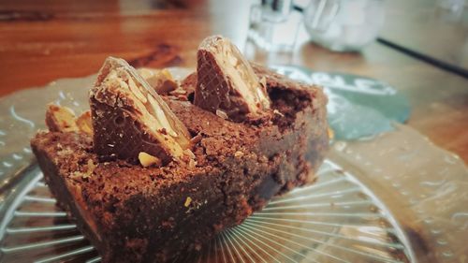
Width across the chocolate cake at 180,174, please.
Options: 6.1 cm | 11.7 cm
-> 6.1 cm
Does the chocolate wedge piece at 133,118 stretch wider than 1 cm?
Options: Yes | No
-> Yes
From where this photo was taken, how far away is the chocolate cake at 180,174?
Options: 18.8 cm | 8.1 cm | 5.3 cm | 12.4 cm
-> 18.8 cm
